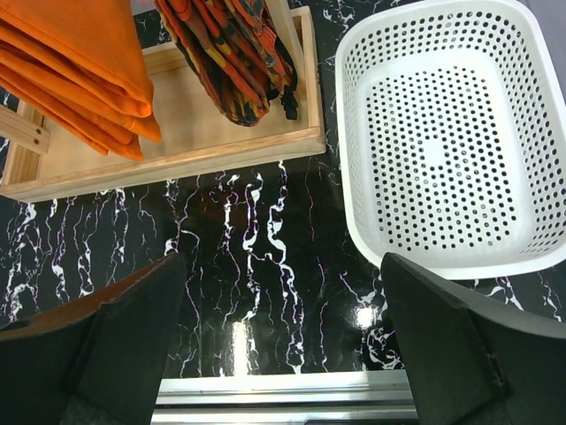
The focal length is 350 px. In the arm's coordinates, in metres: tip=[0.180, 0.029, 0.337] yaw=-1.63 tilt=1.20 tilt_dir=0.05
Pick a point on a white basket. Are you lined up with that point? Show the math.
White basket: at (451, 102)
Where the gripper would land, going straight down: (350, 307)
Gap right in the picture ≈ 0.160 m
Gap up in the picture ≈ 0.277 m
Picture right, in the arm's axes = (cos(yaw), sin(yaw)) = (cos(-1.63), sin(-1.63)) = (-0.059, -0.998)
Picture up, in the arm's axes = (-sin(yaw), cos(yaw)) = (0.998, -0.059)
Move = gap right × picture right + gap up × picture up = 0.160 × (-0.059, -0.998) + 0.277 × (0.998, -0.059) = (0.267, -0.176) m
Goal = tip + move = (0.180, 0.029) + (0.267, -0.176) = (0.447, -0.147) m
Distance to move = √(0.267² + (-0.176)²) = 0.320 m
Lined up (within 0.02 m)? 0.320 ≥ 0.02, so no
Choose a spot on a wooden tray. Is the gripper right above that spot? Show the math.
Wooden tray: at (187, 157)
Where the gripper would land, going straight down: (350, 307)
Gap right in the picture ≈ -0.222 m
Gap up in the picture ≈ 0.219 m
Picture right, in the arm's axes = (cos(yaw), sin(yaw)) = (cos(-1.63), sin(-1.63)) = (-0.059, -0.998)
Picture up, in the arm's axes = (-sin(yaw), cos(yaw)) = (0.998, -0.059)
Move = gap right × picture right + gap up × picture up = -0.222 × (-0.059, -0.998) + 0.219 × (0.998, -0.059) = (0.232, 0.209) m
Goal = tip + move = (0.180, 0.029) + (0.232, 0.209) = (0.412, 0.238) m
Distance to move = √(0.232² + 0.209²) = 0.312 m
Lined up (within 0.02 m)? 0.312 ≥ 0.02, so no
